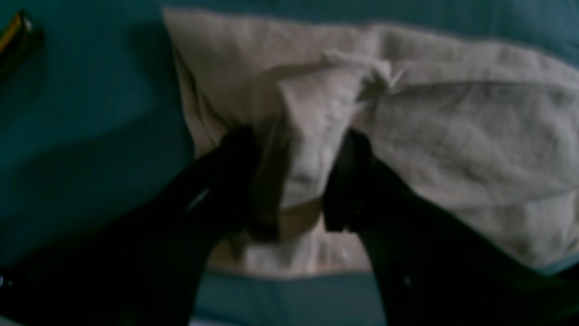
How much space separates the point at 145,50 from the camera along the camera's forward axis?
0.092m

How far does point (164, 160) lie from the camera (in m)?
0.102

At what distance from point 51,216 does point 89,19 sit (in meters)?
0.077

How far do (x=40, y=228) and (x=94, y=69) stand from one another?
0.222 feet

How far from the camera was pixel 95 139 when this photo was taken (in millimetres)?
93

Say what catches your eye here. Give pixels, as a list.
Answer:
- T-shirt (452, 135)

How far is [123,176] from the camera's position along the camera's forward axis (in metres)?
0.099

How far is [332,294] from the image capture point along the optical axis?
0.467 ft

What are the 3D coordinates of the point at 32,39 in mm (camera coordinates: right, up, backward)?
(-90, 43, -82)

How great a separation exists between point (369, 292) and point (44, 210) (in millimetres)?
165

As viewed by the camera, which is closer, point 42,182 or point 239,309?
point 42,182

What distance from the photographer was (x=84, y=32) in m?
0.085

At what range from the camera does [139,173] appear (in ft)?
0.329

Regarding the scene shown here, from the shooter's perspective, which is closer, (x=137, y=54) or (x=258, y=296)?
(x=137, y=54)

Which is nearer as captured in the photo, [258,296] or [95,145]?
[95,145]

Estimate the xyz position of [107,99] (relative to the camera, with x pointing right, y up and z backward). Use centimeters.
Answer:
(-7.0, 2.5, -9.1)

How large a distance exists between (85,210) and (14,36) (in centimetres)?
6.6

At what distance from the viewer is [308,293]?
13.8 cm
